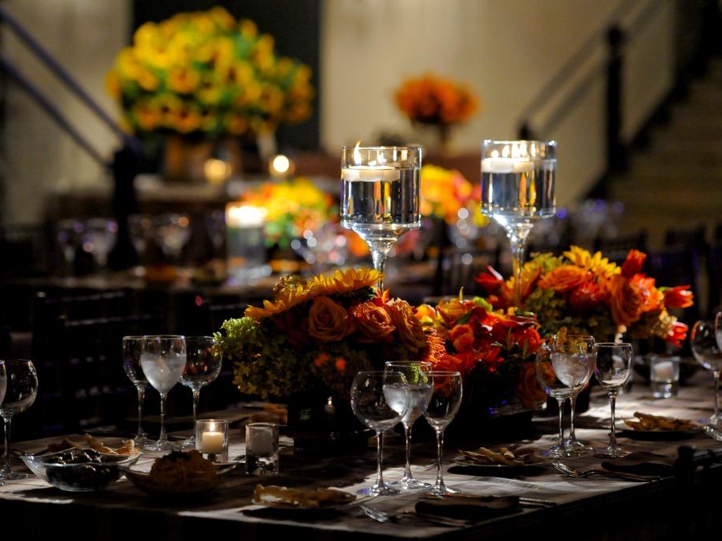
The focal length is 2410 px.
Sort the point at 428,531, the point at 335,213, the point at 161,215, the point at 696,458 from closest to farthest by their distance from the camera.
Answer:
the point at 428,531
the point at 696,458
the point at 335,213
the point at 161,215

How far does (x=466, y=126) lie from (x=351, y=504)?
1959cm

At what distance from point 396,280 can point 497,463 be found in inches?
243

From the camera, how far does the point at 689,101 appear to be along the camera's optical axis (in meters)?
21.7

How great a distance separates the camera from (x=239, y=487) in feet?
13.2

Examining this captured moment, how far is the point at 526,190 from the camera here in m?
5.50

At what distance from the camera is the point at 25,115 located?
14.2 metres

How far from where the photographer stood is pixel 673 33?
2262 cm

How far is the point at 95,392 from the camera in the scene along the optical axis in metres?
5.78

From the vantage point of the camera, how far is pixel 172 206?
14414 millimetres

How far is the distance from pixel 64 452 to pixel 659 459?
112 cm

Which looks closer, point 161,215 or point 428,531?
point 428,531

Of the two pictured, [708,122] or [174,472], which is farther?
[708,122]

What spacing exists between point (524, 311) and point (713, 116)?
16.3 meters

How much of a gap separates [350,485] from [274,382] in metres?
0.40

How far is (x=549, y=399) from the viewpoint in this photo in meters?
5.39

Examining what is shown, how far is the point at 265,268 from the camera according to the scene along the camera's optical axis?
11.0 m

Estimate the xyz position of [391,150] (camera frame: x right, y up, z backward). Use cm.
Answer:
(6, 25, -501)

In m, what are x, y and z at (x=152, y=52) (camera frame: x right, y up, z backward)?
(-1.13, 1.18, -13.09)

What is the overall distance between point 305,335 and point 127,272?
692 cm

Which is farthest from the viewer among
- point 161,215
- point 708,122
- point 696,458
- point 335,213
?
point 708,122

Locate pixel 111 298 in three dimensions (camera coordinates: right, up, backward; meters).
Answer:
(-0.65, -0.07, -6.32)

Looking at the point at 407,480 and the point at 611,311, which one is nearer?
the point at 407,480
